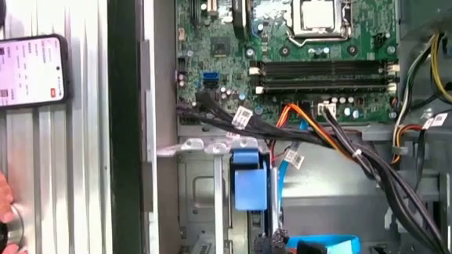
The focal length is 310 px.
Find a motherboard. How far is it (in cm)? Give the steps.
Pixel: (286, 19)
Edge pixels: (177, 30), (396, 30)
Span in the image = 396 - 177 = 219 px
Actual span ≈ 24.3 cm
Depth = focal length · actual span / span in the image = 310 · 24.3 / 219 = 34.4 cm
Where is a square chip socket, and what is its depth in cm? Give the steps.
Pixel: (316, 16)
Edge pixels: (285, 18), (351, 16)
Span in the image = √((351 - 285)² + (18 - 16)²) = 66 px
Actual span ≈ 7.3 cm
Depth = focal length · actual span / span in the image = 310 · 7.3 / 66 = 34.3 cm
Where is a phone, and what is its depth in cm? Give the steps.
Pixel: (34, 62)
Edge pixels: (34, 37), (34, 106)
Span in the image = 106 - 37 = 69 px
Actual span ≈ 7.9 cm
Depth = focal length · actual span / span in the image = 310 · 7.9 / 69 = 35.5 cm
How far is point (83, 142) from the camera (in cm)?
36.5
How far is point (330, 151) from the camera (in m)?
0.363
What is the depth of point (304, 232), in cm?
36.2
